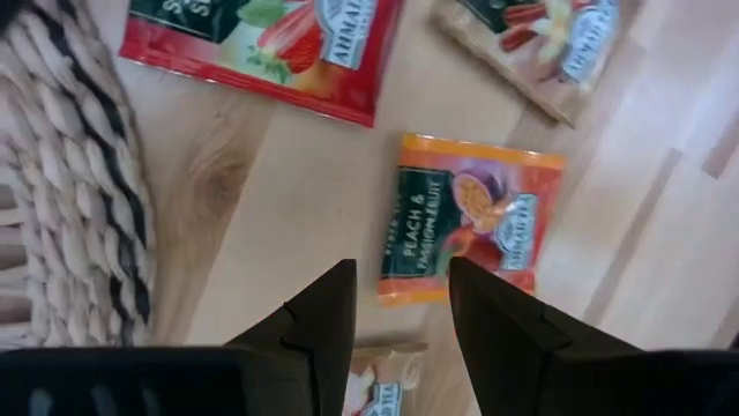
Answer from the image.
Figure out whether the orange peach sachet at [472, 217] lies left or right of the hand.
Right.
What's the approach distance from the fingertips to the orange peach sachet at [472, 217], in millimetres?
About 45 mm.
